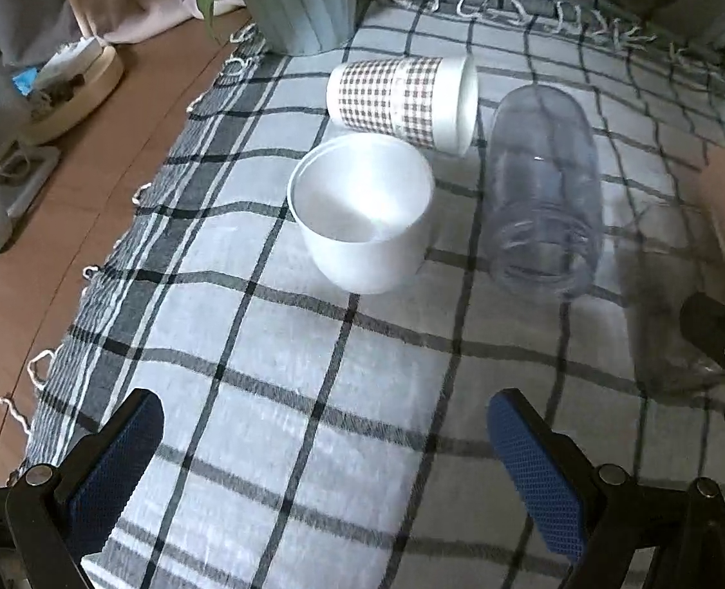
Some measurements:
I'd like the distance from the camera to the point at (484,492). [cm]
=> 16.9 cm
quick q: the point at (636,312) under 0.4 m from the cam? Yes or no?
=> yes
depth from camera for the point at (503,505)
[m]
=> 0.165 m
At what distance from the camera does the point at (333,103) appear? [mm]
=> 245 mm
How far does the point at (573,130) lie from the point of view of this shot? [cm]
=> 18.1 cm
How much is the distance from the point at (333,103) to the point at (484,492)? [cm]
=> 24.9 cm
